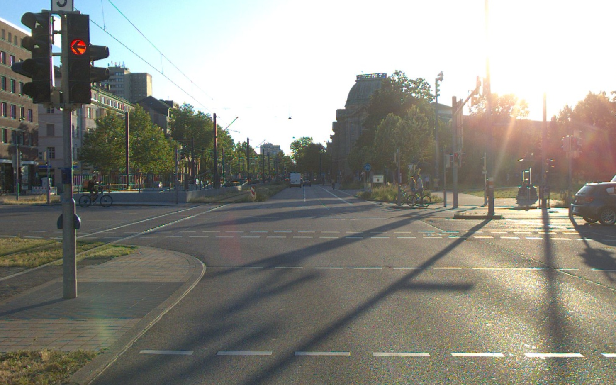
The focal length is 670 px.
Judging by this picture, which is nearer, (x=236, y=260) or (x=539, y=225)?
(x=236, y=260)

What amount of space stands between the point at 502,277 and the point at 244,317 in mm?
4974

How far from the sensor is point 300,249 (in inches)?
582

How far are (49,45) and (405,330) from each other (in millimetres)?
5498

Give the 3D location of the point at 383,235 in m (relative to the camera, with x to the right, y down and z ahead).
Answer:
(2.13, 1.14, 18.83)

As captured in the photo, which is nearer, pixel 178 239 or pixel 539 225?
pixel 178 239

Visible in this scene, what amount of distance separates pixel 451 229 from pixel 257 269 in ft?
34.9

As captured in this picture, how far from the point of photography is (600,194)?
73.9 feet

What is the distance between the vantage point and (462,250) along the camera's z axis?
47.9 ft

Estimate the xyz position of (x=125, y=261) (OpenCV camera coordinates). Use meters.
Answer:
(-3.44, 1.23, 12.72)

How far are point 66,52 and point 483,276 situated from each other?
698 centimetres

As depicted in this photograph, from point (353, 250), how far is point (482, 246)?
123 inches

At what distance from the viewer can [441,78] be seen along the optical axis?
72586 millimetres

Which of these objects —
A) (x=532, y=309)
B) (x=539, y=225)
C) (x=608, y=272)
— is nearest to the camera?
(x=532, y=309)

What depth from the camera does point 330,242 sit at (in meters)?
16.4

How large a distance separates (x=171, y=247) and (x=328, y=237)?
4.41m

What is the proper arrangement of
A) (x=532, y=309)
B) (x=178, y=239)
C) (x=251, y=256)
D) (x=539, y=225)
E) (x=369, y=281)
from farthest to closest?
(x=539, y=225) > (x=178, y=239) > (x=251, y=256) > (x=369, y=281) > (x=532, y=309)

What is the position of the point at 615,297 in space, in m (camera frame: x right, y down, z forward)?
(4.08, 1.33, 8.79)

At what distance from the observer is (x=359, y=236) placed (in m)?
18.5

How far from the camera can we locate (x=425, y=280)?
10.4 metres

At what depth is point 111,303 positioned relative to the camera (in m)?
8.42

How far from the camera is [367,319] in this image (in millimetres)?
7443

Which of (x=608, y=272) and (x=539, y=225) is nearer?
(x=608, y=272)
